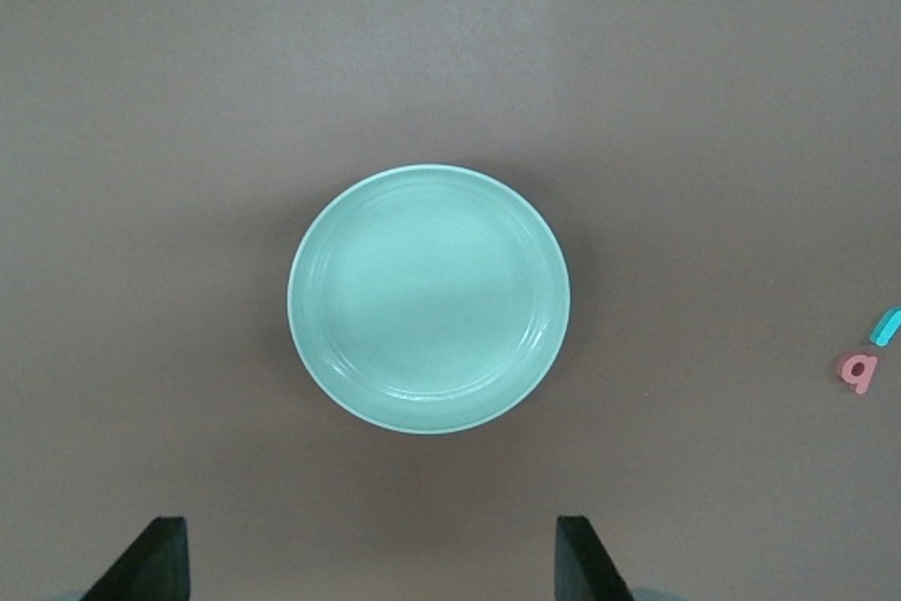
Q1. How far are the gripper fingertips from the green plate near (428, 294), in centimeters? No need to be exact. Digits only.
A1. 30

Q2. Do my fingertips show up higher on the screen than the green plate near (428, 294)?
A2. no

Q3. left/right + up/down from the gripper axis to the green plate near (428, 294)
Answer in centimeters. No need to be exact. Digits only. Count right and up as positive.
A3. [2, 4]

